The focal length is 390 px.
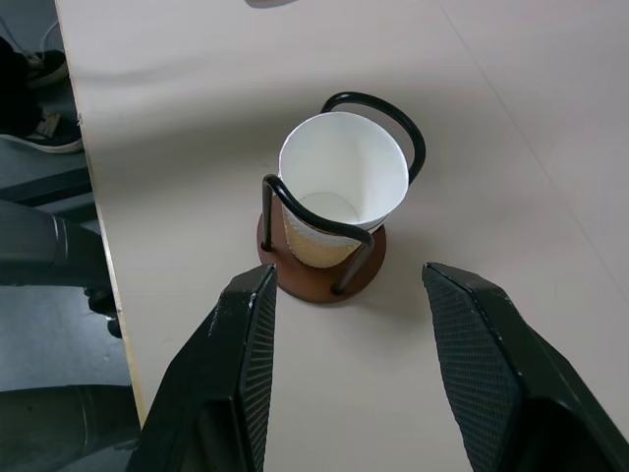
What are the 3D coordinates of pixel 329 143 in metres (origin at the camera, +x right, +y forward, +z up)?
(0.013, 0.245, 0.058)

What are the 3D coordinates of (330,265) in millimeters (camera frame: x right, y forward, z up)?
(16, 291, -22)

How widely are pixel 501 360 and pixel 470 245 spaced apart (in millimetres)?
290

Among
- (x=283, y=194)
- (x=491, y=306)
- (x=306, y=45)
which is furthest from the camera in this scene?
(x=306, y=45)

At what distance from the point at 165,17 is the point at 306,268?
0.300 meters

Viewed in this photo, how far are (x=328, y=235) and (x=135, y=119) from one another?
0.237 meters

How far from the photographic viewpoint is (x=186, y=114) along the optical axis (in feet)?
1.159

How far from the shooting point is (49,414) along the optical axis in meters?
0.427

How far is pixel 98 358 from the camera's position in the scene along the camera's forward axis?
94.3 cm

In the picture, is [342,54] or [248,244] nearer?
[248,244]

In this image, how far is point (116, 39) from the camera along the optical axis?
37.6cm

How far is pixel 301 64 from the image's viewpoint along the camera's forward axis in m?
0.385

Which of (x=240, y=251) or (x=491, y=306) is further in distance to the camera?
(x=240, y=251)

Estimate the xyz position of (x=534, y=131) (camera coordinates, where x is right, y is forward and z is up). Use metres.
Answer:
(0.225, 0.387, 0.105)

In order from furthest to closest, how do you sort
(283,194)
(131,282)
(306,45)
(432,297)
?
(306,45)
(131,282)
(283,194)
(432,297)

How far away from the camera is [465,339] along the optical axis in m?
0.077

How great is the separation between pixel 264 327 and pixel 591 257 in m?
0.376

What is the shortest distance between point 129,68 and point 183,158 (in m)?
0.114

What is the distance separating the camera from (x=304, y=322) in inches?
11.61

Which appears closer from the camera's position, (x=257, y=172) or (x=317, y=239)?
(x=317, y=239)

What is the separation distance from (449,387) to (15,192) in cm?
113.0

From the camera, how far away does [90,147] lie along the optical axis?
13.13 inches

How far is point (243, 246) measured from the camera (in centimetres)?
31.4
